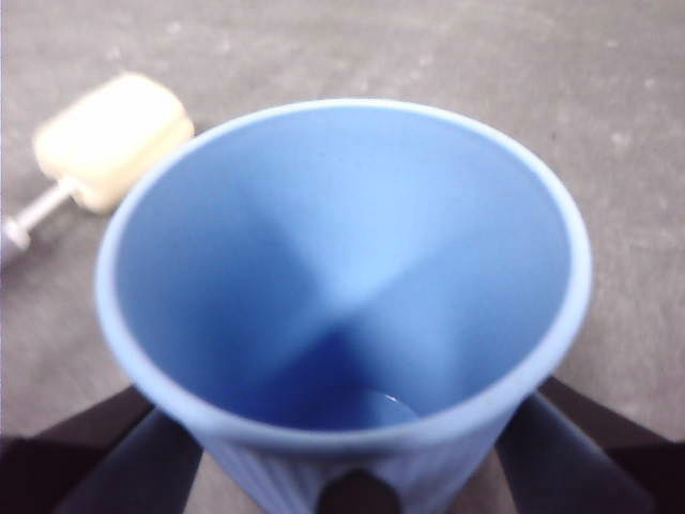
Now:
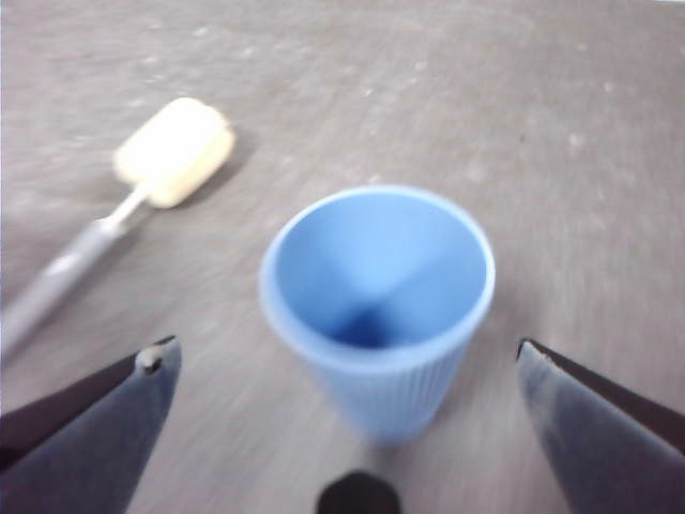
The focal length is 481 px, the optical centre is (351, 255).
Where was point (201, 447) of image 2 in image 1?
out of view
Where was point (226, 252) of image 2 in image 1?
hidden
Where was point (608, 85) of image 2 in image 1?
[649, 81]
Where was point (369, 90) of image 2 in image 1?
[366, 84]
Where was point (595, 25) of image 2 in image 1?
[624, 23]
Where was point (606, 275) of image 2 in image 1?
out of view
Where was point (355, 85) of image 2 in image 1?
[349, 79]
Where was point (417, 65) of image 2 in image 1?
[422, 61]
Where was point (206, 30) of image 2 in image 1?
[180, 27]
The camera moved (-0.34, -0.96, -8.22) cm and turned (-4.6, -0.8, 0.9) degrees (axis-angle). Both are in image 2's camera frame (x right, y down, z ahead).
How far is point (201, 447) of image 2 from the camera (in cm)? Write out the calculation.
Same point in image 1: out of view, so can't triangulate
Estimated depth ~ 24.4 cm
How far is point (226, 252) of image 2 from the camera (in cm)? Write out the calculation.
Same point in image 1: hidden, so can't triangulate
Estimated depth ~ 32.7 cm
